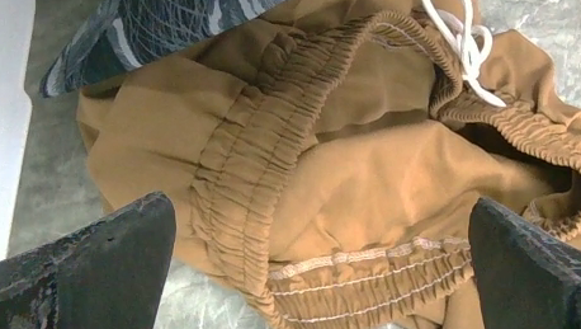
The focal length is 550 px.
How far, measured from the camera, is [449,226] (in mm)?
344

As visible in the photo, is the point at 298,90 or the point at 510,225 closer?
the point at 510,225

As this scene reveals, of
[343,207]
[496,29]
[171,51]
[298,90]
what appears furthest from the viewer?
[496,29]

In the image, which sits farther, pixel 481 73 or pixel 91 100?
pixel 481 73

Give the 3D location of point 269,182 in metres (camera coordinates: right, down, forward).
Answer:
(-0.008, 0.007, 0.239)

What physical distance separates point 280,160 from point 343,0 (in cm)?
12.4

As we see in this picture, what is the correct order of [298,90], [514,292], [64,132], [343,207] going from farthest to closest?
[343,207] > [64,132] > [298,90] > [514,292]

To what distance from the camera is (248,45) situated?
272 millimetres

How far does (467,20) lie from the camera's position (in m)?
0.307

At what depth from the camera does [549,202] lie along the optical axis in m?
0.322

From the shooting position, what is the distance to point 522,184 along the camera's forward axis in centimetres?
33.5

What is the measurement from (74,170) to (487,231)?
0.229m

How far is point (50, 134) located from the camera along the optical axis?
11.31 inches

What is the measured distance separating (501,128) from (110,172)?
22.0 centimetres

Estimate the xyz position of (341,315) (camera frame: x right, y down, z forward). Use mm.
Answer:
(30, 86, 317)

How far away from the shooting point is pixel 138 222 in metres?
0.128

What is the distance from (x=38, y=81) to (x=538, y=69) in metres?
0.308

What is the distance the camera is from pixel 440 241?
0.344 metres

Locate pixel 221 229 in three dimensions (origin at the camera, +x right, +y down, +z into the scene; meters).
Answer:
(-0.030, 0.028, 0.247)

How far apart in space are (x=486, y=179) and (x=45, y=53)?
0.259 meters

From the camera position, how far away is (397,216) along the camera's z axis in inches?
13.36

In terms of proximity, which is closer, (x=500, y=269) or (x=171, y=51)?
(x=500, y=269)

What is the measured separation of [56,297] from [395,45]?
0.276 meters
